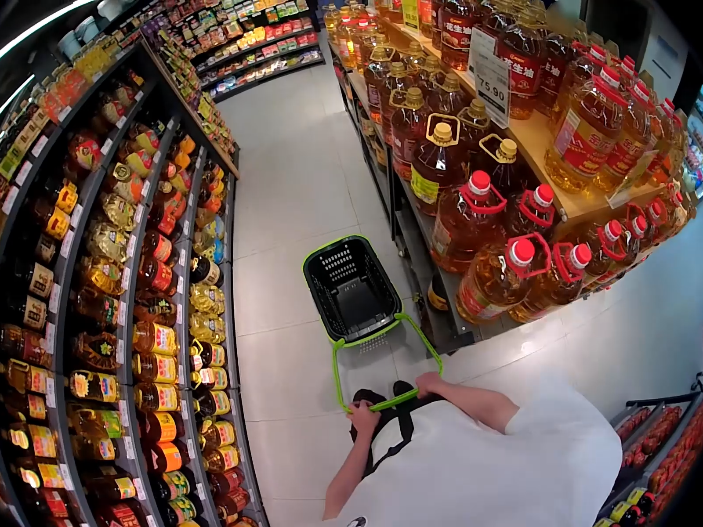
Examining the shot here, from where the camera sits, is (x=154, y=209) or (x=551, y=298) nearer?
(x=551, y=298)

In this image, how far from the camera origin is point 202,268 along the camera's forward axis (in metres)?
1.57

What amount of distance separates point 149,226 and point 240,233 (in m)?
0.96

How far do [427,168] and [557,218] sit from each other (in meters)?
0.39

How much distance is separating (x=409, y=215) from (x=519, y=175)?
2.434 feet

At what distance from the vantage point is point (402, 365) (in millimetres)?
1510

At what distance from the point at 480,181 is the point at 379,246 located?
1342mm

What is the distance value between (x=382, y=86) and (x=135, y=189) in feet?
4.13

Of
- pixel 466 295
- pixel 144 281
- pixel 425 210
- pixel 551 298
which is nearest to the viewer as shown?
pixel 551 298

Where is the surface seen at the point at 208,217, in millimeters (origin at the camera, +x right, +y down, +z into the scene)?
(-1037, -335, 1737)

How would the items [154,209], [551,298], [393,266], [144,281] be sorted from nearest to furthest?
[551,298], [144,281], [154,209], [393,266]

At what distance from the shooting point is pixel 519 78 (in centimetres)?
50.3

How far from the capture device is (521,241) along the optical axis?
0.43 metres

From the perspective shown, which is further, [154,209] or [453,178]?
[154,209]

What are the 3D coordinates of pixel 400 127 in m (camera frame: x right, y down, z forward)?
(0.161, -0.427, 0.761)

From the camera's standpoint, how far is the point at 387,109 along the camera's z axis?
0.87 meters

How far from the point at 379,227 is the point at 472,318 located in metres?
1.25

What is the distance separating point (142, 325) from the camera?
998mm

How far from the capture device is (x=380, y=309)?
1.64 m

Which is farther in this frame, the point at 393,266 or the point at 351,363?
the point at 393,266

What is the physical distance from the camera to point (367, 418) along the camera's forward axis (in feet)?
2.19

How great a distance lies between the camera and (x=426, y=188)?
0.75m

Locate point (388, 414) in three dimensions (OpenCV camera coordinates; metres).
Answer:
(0.109, 0.424, 0.668)
